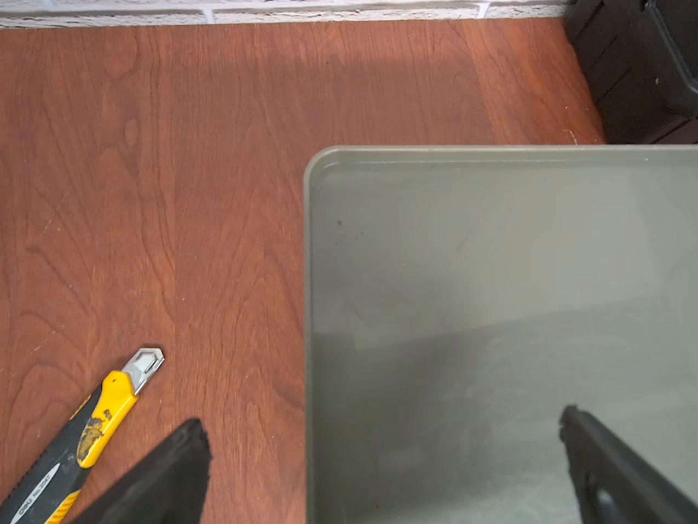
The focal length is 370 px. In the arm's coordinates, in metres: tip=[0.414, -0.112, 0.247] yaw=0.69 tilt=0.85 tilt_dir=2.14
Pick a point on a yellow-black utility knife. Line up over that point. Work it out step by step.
Yellow-black utility knife: at (35, 507)
Spot straight below the gripper: (354, 389)
Error right in the picture ≈ -0.214 m
Error up in the picture ≈ -0.066 m
Picture right, in the arm's axes = (cos(yaw), sin(yaw)) = (cos(0.69), sin(0.69)) = (0.771, 0.637)
Picture up, in the arm's axes = (-sin(yaw), cos(yaw)) = (-0.637, 0.771)
Move = error right * picture right + error up * picture up = -0.214 * (0.771, 0.637) + (-0.066) * (-0.637, 0.771) = (-0.123, -0.187) m
Goal = tip + move = (0.414, -0.112) + (-0.123, -0.187) = (0.291, -0.299) m
Distance to move = sqrt((-0.123)^2 + (-0.187)^2) = 0.224 m
Lined up before the move (within 0.02 m)? 0.224 >= 0.02, so no
